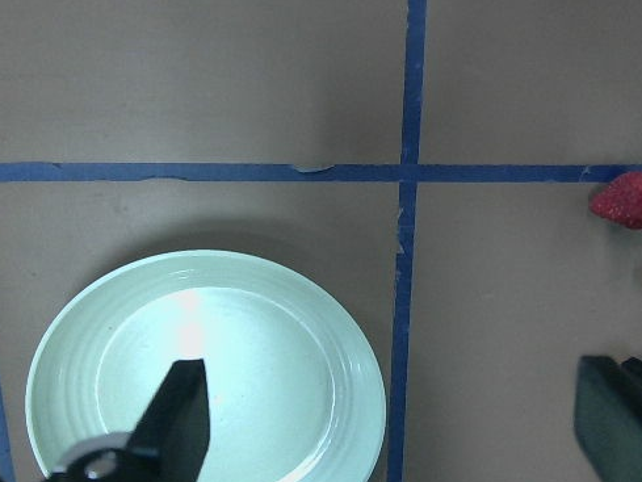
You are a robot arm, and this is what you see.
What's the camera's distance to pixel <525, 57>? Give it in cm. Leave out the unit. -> 31.8
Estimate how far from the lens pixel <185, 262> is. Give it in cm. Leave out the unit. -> 32.5
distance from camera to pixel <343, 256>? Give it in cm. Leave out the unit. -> 34.8
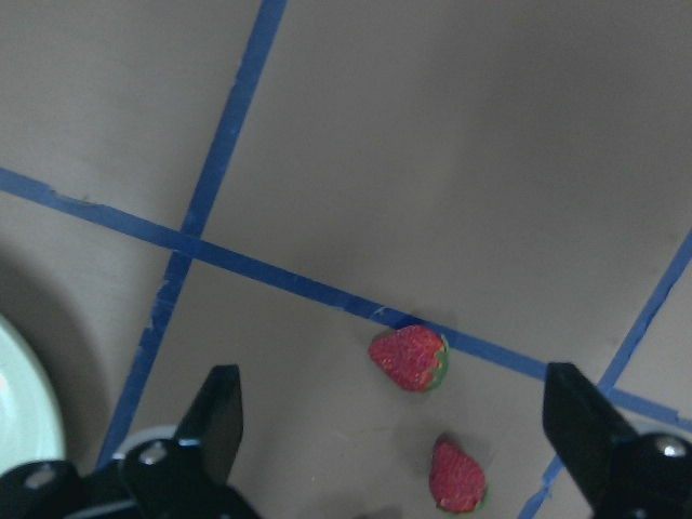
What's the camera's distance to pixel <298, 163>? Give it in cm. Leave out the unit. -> 23.2
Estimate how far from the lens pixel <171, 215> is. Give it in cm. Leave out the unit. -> 23.2
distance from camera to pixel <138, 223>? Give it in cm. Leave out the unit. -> 23.1
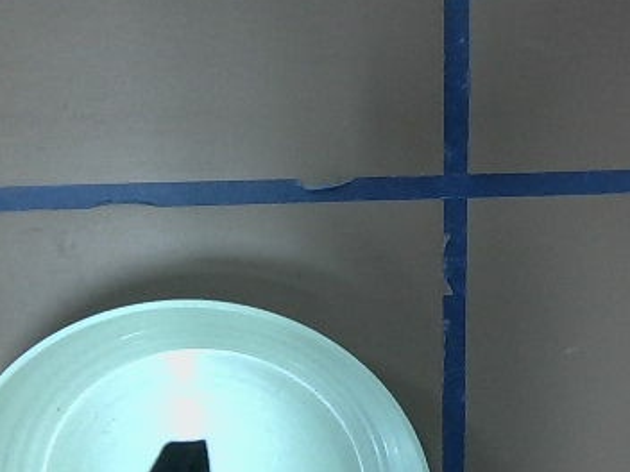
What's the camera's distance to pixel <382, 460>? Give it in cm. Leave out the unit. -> 35.0
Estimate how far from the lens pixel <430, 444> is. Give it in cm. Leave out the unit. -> 36.2
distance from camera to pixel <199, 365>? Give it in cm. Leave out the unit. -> 34.8
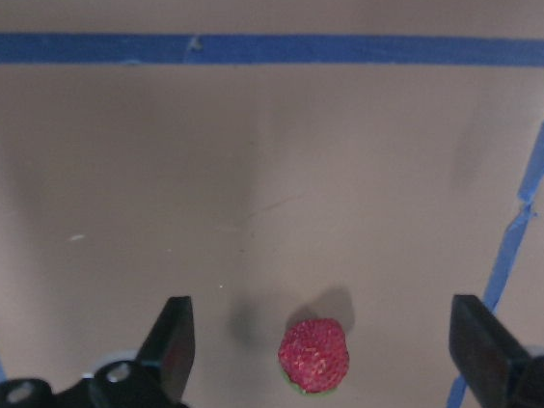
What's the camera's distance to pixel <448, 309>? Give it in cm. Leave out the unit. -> 21.9
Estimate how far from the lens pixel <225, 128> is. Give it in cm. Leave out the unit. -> 16.3
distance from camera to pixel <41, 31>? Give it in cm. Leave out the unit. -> 14.2
